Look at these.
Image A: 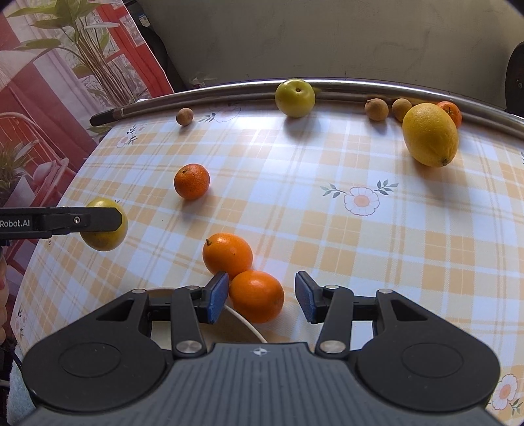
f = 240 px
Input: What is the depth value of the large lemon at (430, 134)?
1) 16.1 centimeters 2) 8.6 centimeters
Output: 1)
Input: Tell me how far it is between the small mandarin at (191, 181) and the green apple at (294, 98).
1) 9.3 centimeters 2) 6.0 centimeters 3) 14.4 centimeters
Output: 3)
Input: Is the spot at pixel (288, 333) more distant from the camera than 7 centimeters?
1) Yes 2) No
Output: 1)
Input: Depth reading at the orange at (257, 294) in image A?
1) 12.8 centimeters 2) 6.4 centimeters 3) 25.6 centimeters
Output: 1)
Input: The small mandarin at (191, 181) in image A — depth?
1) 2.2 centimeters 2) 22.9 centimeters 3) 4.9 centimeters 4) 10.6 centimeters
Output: 2)
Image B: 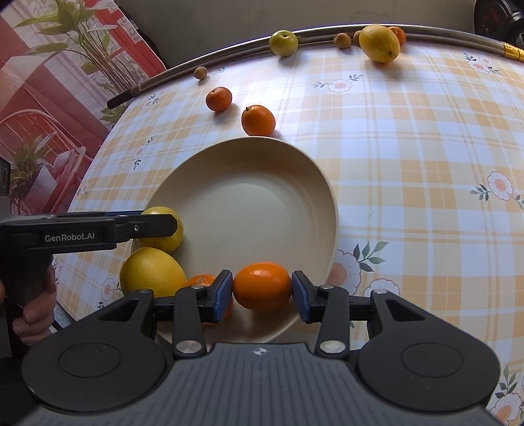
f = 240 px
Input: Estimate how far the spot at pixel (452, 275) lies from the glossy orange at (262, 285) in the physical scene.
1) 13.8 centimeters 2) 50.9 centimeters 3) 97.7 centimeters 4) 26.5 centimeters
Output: 1)
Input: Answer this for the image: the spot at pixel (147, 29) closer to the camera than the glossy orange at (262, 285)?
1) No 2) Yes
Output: 1)
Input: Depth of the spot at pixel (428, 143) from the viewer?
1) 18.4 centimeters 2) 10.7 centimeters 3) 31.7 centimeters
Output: 1)
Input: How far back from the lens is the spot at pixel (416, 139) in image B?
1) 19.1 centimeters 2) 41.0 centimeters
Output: 1)
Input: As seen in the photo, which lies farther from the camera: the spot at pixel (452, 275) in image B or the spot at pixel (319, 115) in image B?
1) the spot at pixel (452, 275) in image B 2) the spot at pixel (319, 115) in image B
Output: 2)
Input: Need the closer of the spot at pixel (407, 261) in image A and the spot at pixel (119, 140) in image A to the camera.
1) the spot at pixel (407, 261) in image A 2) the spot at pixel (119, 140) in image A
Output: 1)
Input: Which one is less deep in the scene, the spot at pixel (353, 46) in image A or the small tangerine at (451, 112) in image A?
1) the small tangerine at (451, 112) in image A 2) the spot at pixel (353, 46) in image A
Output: 1)
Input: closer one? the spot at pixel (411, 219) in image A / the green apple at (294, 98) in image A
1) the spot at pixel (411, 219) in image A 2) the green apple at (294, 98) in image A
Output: 1)
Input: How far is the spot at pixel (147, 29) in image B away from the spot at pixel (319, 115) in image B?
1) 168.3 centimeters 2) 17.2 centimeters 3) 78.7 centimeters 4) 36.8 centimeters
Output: 1)
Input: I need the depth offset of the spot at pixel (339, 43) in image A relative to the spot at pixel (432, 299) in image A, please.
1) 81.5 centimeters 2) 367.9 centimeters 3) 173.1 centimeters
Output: 1)
